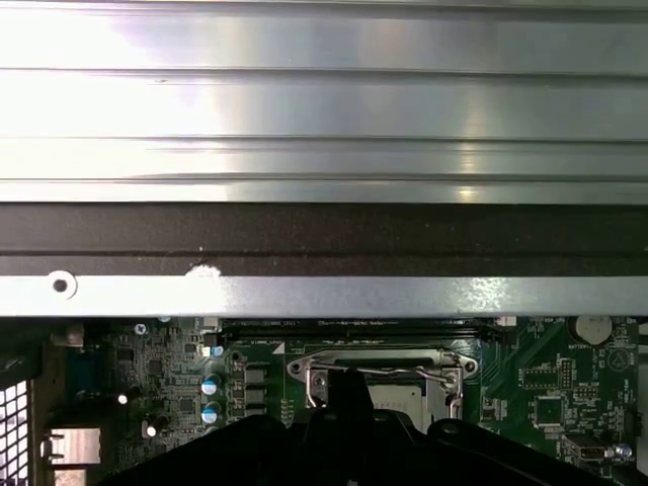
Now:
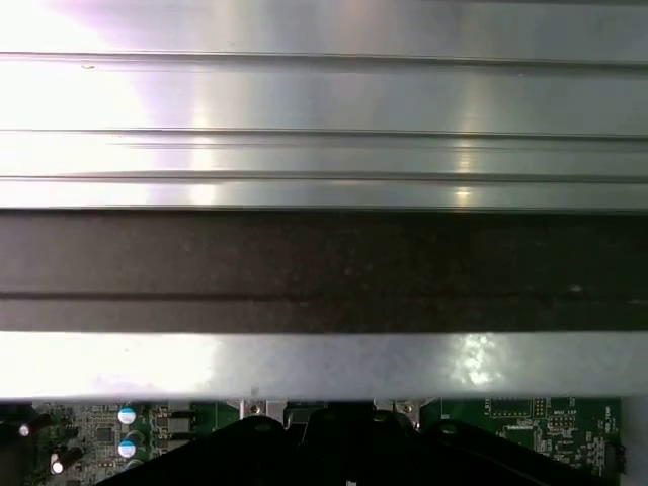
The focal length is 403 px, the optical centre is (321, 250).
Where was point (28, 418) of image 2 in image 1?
[121, 390]
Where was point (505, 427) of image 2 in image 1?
[536, 397]
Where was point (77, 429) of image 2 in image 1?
[163, 400]
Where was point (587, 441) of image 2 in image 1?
[608, 410]
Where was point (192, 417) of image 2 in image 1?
[264, 389]
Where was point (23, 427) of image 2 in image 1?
[121, 396]
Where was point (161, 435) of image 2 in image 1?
[236, 405]
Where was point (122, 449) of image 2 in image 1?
[204, 416]
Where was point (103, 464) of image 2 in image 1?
[186, 430]
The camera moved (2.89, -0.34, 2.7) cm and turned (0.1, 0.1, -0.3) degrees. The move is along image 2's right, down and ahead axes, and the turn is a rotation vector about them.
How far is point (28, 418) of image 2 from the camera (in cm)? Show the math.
In image 1: (121, 390)
Lens distortion: small
Without the rotation = (121, 390) rotated by (-0.1, -0.1, 0.3) degrees = (119, 390)
Parallax in x = 119 - 28 = 91 px
Pixels from centre = 119 - 321 = -202 px
Depth = (focal length * move right - pixels from centre * move ahead) / parallax = (403 * 2.89 - (-202) * 2.7) / 91 = (1164.67 - (-545.4)) / 91 = 1710.07 / 91 = 18.8 cm
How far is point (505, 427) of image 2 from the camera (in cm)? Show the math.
In image 1: (536, 397)
Lens distortion: small
Without the rotation = (536, 397) rotated by (-0.1, -0.1, 0.3) degrees = (534, 399)
Parallax in x = 534 - 505 = 29 px
Pixels from centre = 534 - 321 = 213 px
Depth = (focal length * move right - pixels from centre * move ahead) / parallax = (403 * 2.89 - 213 * 2.7) / 29 = (1164.67 - 575.1) / 29 = 589.57 / 29 = 20.3 cm
